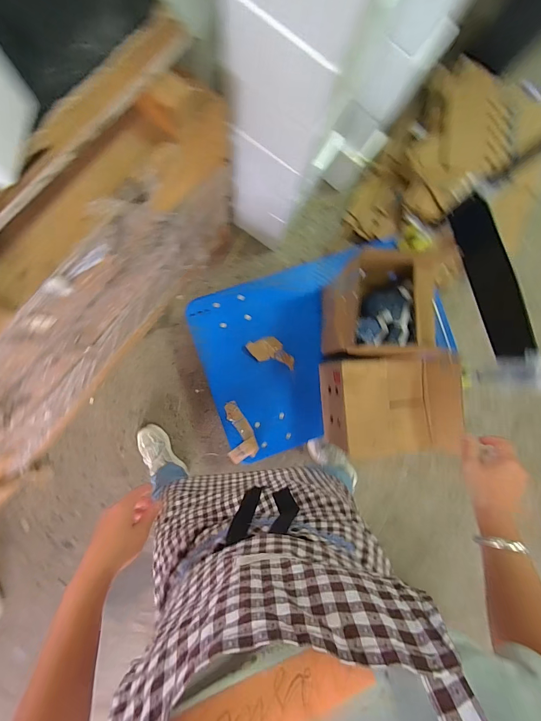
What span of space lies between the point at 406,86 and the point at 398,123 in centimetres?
48.8

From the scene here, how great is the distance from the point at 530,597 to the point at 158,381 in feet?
3.673

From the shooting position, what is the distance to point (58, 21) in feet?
1.402

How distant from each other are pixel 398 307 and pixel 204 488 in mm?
717

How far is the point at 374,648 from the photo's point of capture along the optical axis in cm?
20.8

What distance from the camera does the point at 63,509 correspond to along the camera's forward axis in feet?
3.810

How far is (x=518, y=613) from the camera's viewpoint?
1.242ft

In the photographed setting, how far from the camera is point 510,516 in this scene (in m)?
0.462

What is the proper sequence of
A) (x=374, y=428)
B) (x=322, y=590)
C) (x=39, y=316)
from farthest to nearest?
(x=374, y=428), (x=39, y=316), (x=322, y=590)

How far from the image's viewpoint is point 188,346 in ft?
3.966

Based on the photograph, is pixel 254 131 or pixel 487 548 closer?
pixel 487 548

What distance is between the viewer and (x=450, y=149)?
1.106m

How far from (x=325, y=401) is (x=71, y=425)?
927 mm

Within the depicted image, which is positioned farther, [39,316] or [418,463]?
[418,463]

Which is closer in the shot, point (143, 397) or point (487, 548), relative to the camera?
point (487, 548)

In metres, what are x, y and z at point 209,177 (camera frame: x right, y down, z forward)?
(-0.146, -0.434, 0.740)

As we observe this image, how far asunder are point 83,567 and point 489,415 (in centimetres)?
145.3

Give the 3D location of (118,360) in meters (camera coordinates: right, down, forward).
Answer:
(-0.570, -0.002, 1.185)

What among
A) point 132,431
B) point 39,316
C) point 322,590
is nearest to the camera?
point 322,590

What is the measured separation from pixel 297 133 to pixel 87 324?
62.8 centimetres

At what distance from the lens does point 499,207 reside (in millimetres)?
1200

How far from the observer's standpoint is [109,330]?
85.5 cm

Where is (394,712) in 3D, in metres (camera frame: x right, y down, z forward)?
(0.073, 0.208, 0.192)
